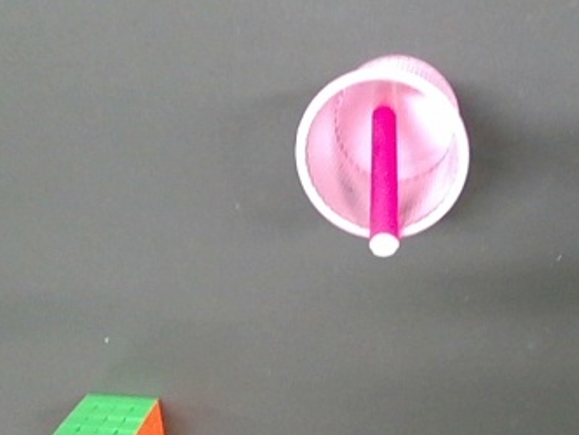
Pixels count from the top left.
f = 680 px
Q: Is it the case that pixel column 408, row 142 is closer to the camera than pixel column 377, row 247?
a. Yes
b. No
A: b. No
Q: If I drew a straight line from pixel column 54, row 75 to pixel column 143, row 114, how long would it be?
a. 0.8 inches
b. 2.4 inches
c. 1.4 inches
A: b. 2.4 inches
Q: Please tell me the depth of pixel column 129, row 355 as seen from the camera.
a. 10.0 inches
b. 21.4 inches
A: b. 21.4 inches
